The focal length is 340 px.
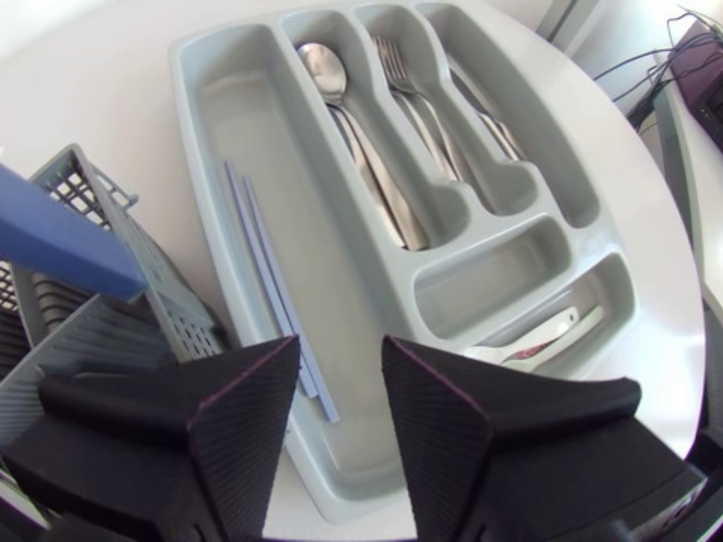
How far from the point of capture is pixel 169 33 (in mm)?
277

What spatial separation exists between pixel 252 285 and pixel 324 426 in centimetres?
10.0

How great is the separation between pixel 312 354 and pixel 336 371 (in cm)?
1.8

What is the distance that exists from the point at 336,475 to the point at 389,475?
3.1 cm

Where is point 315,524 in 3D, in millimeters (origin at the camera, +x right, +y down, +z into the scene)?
(-27, 164, 175)

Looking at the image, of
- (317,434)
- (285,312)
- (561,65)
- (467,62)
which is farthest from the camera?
(561,65)

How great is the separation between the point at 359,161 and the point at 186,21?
30.2 cm

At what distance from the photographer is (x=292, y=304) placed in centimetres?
21.2

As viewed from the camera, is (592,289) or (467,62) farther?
(467,62)

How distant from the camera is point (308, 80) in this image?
207mm

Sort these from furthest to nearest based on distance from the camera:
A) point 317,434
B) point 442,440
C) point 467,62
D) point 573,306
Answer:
point 467,62 > point 573,306 > point 317,434 > point 442,440

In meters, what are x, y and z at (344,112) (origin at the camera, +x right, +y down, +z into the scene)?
(-0.013, -0.124, 0.247)

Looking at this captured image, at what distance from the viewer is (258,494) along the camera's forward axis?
68 mm

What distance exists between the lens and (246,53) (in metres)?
0.243

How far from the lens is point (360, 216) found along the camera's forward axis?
0.189m

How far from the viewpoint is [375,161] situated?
23.4 centimetres

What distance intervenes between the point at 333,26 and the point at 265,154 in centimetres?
12.9

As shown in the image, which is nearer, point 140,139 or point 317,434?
point 317,434

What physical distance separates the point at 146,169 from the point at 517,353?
314 millimetres

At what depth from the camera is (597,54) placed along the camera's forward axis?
586 mm

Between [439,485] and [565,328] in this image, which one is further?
[565,328]

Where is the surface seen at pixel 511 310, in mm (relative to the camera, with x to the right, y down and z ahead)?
(90, 25, 192)

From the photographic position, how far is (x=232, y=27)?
0.216m
